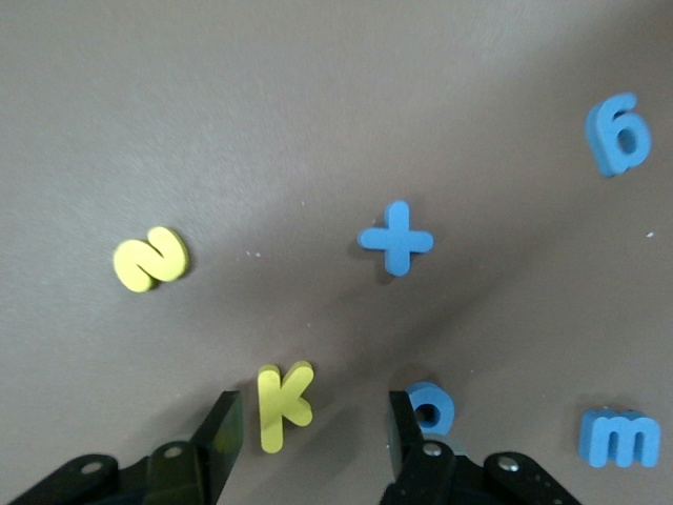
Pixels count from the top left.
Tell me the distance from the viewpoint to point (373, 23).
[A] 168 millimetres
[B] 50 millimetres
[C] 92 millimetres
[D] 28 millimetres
A
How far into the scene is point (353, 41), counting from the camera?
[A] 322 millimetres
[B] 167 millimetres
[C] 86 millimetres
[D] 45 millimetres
B
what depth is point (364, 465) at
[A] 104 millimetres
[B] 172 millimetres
B
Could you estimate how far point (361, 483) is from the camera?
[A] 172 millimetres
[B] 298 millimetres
A
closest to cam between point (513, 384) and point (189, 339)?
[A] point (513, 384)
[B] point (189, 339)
B
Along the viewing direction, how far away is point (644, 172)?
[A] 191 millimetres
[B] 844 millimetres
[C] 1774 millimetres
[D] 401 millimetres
A
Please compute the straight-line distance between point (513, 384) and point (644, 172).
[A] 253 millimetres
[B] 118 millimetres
B
